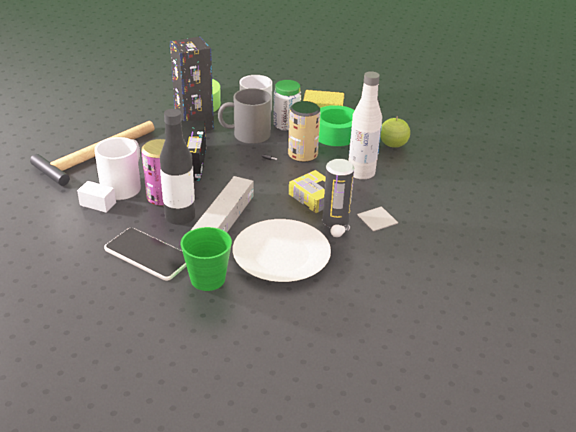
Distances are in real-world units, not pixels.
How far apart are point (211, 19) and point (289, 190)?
0.968 m

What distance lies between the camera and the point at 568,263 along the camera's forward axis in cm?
134.5

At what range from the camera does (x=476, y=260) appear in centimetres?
134.5

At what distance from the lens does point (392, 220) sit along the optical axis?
4.698ft

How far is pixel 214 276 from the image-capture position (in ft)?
4.042

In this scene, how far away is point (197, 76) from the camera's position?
1605 millimetres

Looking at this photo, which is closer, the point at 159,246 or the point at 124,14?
the point at 159,246

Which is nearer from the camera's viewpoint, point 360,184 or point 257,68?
point 360,184

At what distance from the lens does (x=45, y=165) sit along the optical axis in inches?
59.56

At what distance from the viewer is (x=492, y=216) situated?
57.38 inches

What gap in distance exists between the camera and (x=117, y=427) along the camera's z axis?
40.32 inches

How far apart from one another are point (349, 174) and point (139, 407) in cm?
56.3

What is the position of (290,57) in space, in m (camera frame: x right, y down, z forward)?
(0.007, -0.451, 2.038)

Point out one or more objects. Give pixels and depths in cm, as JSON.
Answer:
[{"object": "jar", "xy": [284, 101], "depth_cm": 165.5}, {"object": "phone", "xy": [147, 253], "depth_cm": 131.9}]

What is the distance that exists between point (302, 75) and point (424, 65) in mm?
355

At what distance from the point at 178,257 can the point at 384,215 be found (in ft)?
1.390

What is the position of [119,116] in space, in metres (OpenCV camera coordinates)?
(-0.409, -0.241, 1.739)
